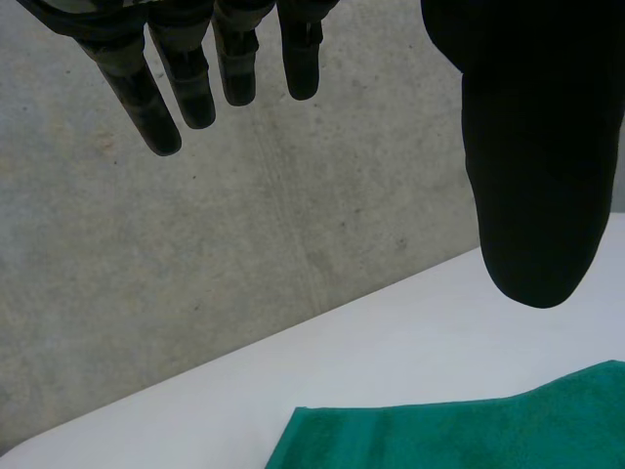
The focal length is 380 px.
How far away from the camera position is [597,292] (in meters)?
0.510

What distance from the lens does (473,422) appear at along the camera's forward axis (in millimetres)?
348

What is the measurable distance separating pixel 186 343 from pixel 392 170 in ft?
1.663

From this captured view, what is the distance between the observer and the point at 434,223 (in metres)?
0.809

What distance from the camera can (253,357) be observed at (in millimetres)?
654

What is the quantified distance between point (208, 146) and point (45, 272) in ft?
1.066

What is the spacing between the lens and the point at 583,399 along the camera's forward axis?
1.058 ft

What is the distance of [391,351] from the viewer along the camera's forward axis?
53.6cm

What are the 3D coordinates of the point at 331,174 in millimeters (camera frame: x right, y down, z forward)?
(34, -120, 728)

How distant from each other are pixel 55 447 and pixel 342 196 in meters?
0.609

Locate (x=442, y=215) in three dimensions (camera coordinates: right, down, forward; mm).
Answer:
(275, -47, 814)

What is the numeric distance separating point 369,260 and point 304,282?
0.142m

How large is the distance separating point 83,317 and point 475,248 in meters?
0.773

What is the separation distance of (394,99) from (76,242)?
622 mm

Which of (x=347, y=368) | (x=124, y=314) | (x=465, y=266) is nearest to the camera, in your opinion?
(x=347, y=368)

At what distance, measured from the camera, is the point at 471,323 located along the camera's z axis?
0.538m

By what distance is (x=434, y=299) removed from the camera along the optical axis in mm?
656

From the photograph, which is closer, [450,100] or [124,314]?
[124,314]

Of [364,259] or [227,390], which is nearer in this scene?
[227,390]

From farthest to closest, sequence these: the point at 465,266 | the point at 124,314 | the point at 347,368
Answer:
the point at 465,266 → the point at 124,314 → the point at 347,368

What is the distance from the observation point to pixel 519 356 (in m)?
0.433

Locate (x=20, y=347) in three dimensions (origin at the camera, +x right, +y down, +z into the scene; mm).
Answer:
(-458, 172, 595)

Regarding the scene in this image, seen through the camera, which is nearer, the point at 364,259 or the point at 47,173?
the point at 47,173
